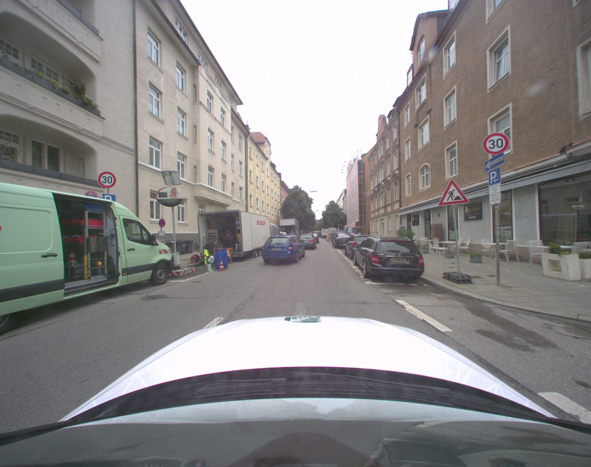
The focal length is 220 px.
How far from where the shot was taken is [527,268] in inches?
296

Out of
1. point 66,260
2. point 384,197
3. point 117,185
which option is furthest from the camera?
point 384,197

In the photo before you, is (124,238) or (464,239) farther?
(464,239)

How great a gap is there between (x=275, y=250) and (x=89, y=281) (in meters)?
6.45

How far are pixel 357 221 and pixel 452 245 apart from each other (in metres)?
38.7

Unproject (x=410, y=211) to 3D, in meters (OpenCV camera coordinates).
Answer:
(10.07, -1.86, 20.11)

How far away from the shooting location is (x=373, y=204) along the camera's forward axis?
35465 mm

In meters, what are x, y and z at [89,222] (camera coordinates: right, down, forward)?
(-5.18, -0.24, 5.46)

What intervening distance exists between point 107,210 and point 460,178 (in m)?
16.6

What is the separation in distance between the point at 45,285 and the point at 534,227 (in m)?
14.7

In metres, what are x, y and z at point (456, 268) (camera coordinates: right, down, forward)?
(5.98, 1.37, 8.45)

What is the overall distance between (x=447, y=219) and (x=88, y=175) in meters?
20.9

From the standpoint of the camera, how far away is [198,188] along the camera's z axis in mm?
19397

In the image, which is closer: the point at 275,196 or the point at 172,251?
the point at 172,251

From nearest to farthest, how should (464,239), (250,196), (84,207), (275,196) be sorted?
(84,207) → (464,239) → (250,196) → (275,196)

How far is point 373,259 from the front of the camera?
6891 millimetres

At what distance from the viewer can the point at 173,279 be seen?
8.25 metres

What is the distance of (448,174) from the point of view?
573 inches

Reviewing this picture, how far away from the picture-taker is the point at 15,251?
3.78m

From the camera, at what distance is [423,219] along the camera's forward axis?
1850 centimetres

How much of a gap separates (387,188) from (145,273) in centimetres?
2721

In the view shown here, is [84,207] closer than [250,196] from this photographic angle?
Yes

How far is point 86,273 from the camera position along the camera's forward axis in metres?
5.30
